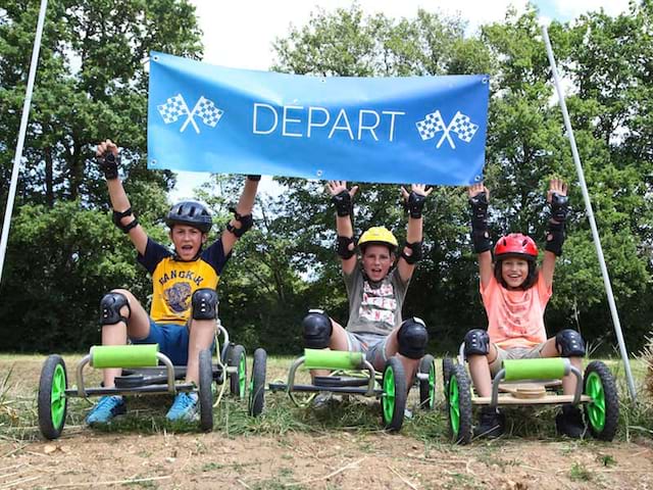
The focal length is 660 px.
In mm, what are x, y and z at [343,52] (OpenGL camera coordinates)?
(580, 6628, -22641)

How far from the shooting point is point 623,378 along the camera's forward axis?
17.3ft

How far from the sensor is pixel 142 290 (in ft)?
63.4

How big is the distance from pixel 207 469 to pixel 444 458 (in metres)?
1.18

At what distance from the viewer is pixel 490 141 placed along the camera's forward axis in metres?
21.7

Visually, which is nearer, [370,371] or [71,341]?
[370,371]

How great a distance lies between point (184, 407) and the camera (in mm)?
3861

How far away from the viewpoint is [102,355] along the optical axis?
3453mm

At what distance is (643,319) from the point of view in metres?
20.3

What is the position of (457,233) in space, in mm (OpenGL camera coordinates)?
(4097, 367, -20531)

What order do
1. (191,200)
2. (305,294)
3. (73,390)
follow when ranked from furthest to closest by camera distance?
(305,294) → (191,200) → (73,390)

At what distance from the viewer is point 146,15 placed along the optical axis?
65.3ft

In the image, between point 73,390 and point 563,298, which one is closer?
point 73,390

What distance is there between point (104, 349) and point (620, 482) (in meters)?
2.62

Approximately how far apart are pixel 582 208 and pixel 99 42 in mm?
15385

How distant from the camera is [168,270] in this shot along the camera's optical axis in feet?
14.9

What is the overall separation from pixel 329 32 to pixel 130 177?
893cm

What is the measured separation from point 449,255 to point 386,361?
17885 millimetres

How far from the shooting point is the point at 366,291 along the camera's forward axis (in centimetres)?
475

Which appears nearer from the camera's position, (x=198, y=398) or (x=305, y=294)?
(x=198, y=398)

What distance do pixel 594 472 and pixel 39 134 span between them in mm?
18533

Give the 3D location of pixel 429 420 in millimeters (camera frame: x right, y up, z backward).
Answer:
(669, -1141, -4285)

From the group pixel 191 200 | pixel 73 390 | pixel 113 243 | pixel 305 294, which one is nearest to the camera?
pixel 73 390
